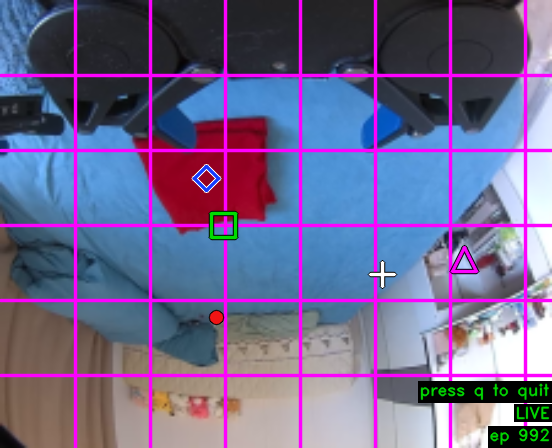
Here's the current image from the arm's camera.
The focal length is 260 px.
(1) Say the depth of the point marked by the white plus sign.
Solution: 96.8 centimetres
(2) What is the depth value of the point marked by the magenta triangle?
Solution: 109.7 centimetres
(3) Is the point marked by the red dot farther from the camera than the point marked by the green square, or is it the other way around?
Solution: The point marked by the red dot
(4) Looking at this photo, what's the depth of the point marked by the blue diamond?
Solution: 43.9 centimetres
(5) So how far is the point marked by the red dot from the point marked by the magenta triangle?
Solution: 147.0 centimetres
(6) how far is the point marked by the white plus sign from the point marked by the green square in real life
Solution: 70.3 centimetres
